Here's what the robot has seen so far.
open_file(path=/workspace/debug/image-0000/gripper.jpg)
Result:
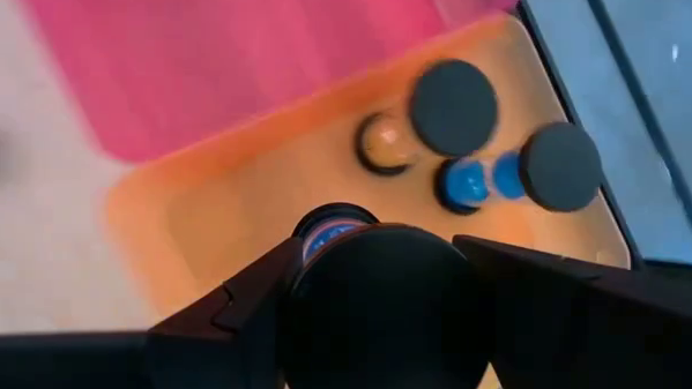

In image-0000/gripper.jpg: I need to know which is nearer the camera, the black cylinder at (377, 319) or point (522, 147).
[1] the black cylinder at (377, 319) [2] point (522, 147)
1
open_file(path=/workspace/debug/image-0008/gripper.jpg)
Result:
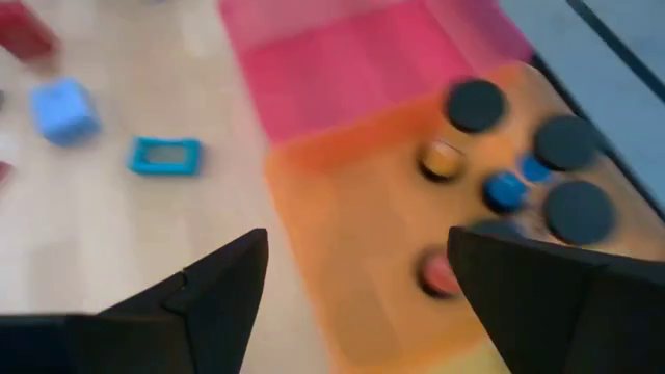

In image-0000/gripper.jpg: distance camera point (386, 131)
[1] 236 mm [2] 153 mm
1
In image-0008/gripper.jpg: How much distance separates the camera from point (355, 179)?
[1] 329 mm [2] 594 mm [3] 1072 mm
1
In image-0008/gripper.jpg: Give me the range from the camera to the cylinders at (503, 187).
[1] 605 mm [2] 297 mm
2
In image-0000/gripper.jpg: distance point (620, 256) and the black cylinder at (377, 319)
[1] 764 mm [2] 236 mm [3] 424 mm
2
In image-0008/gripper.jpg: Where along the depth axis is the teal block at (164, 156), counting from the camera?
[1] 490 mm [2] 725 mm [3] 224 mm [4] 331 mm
4
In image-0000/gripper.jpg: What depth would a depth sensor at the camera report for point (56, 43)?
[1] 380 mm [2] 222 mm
2
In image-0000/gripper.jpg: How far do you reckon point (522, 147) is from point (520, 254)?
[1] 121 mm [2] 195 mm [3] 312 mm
1
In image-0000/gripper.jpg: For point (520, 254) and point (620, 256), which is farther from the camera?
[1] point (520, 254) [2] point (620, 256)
2
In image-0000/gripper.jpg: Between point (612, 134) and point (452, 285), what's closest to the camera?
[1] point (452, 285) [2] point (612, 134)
1
